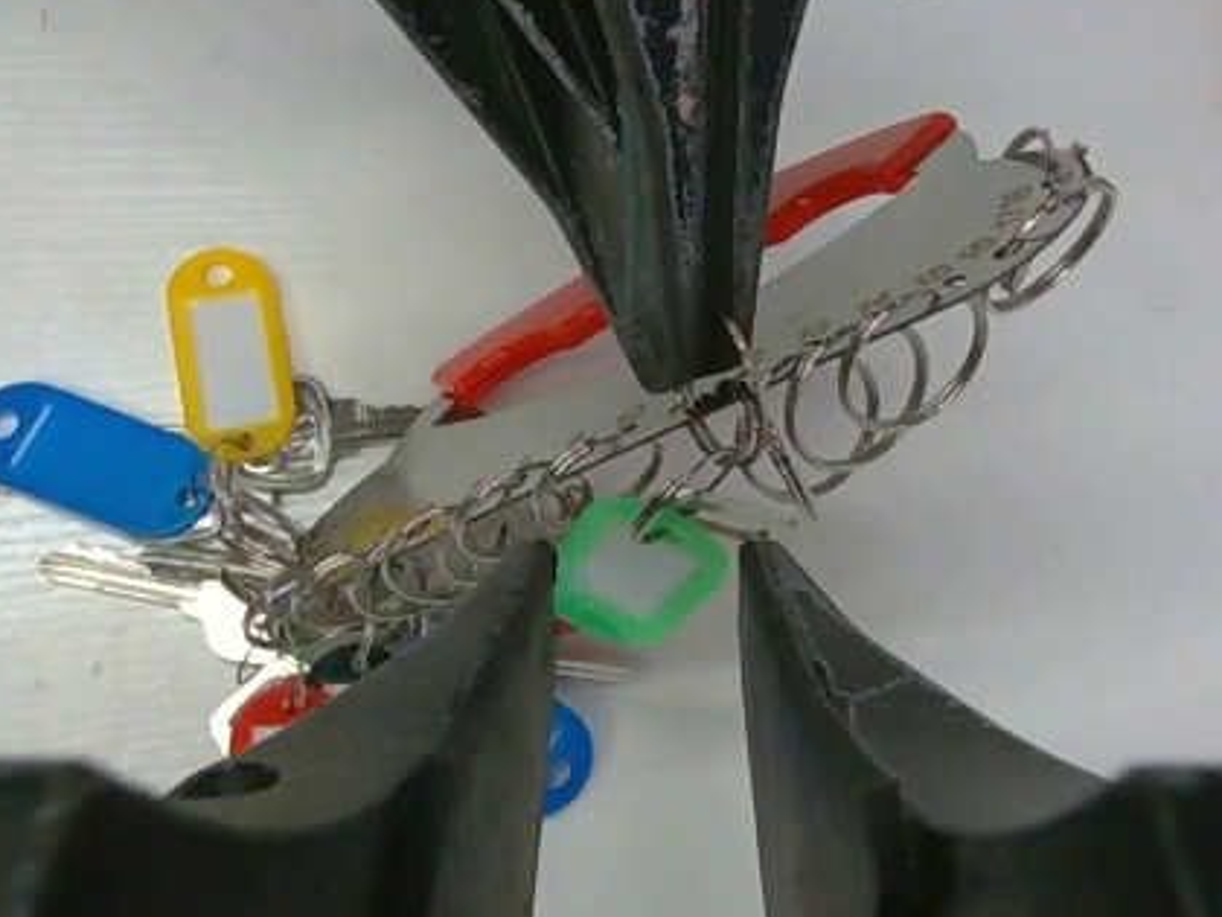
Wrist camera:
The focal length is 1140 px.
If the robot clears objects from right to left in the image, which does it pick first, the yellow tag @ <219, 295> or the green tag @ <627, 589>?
the green tag
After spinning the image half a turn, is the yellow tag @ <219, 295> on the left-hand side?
no
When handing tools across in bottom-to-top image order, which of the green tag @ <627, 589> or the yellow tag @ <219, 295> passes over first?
the green tag
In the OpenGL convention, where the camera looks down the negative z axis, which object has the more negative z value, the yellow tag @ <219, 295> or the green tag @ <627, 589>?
the yellow tag
